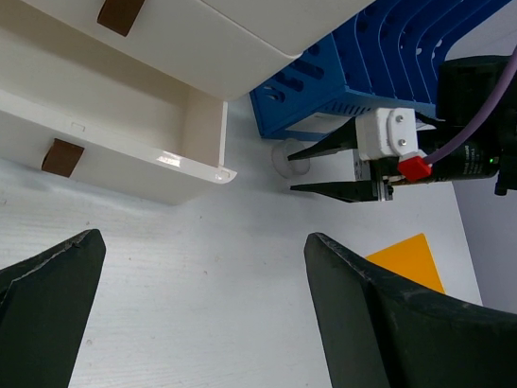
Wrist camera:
- How far does the hand have to reach forward to get level with the open bottom drawer seen at column 109, row 147? Round it.
- 11 cm or so.
- What distance lies between the blue rack seen at column 364, row 62 and the tips of the gripper? Round it.
- Estimated at 40 cm.
- To grab the open bottom drawer seen at column 109, row 147, do I steer left or right?
- Easy: left.
